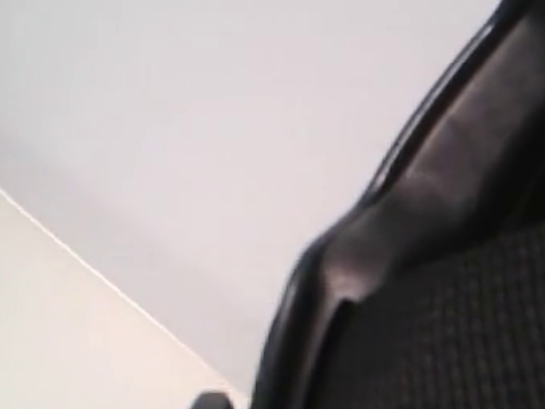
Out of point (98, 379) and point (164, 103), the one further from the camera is point (98, 379).
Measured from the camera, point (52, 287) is 160 cm away.
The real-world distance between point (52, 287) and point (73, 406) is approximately 32 cm.
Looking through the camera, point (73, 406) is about 134 cm away.
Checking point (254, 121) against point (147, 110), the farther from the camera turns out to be point (147, 110).
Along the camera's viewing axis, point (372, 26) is 69 cm out.
